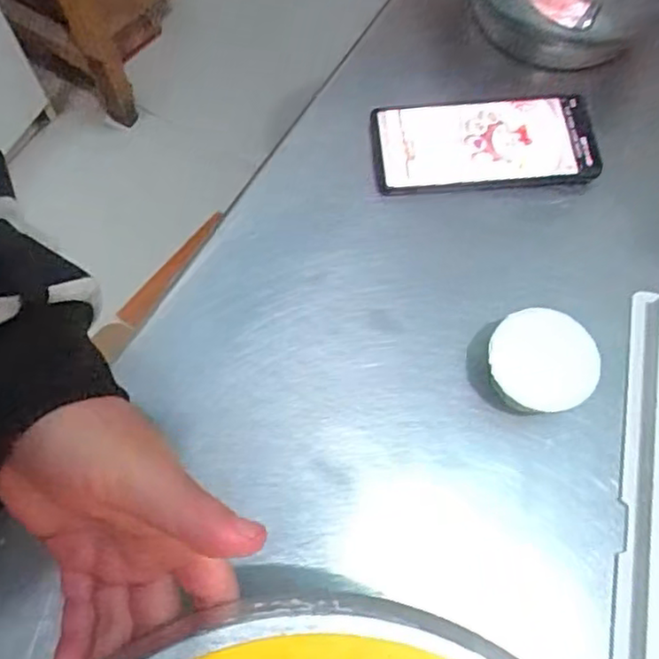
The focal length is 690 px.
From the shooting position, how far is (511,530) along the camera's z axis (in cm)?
43.2

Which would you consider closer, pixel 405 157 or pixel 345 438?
pixel 345 438

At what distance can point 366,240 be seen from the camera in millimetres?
499

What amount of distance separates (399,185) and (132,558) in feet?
1.077

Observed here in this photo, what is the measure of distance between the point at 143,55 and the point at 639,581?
1593mm

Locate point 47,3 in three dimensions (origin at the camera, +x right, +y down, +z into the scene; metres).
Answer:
(-0.491, -0.567, 1.202)

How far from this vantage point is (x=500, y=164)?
1.703 ft

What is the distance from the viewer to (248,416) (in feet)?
1.496

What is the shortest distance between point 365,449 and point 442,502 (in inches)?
2.32

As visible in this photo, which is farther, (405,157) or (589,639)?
(405,157)

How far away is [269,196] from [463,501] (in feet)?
0.848

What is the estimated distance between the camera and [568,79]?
563 mm

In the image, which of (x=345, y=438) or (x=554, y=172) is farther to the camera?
(x=554, y=172)

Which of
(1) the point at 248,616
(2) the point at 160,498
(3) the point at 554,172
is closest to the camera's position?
(2) the point at 160,498

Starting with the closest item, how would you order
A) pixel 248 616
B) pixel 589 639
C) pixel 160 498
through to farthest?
pixel 160 498 → pixel 248 616 → pixel 589 639

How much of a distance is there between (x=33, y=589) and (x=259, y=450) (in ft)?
0.508

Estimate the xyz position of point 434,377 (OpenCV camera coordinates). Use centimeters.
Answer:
(7.0, 3.2, 46.0)

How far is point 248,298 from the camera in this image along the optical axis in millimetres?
483

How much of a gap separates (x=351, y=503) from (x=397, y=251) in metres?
0.179

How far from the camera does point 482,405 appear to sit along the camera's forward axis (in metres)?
0.454

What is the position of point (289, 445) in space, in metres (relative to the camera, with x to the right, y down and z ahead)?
(-0.026, 0.075, 0.446)

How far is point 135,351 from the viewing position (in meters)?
0.481

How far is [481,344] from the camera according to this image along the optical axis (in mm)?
468
